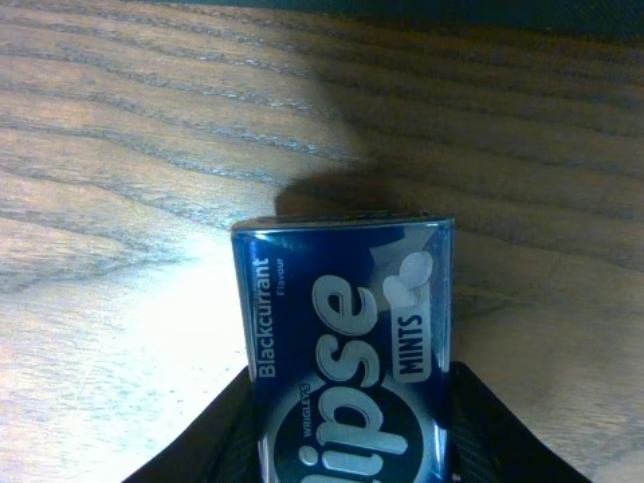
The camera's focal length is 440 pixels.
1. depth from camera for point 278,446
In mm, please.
Around 78 mm.
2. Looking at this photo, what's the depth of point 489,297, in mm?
Around 97 mm.
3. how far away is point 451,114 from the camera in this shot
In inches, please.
Around 3.7 in.
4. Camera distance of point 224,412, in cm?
Around 7.4 cm.
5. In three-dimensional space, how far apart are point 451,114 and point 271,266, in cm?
Around 5.3 cm.
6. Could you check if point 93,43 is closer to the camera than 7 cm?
No.
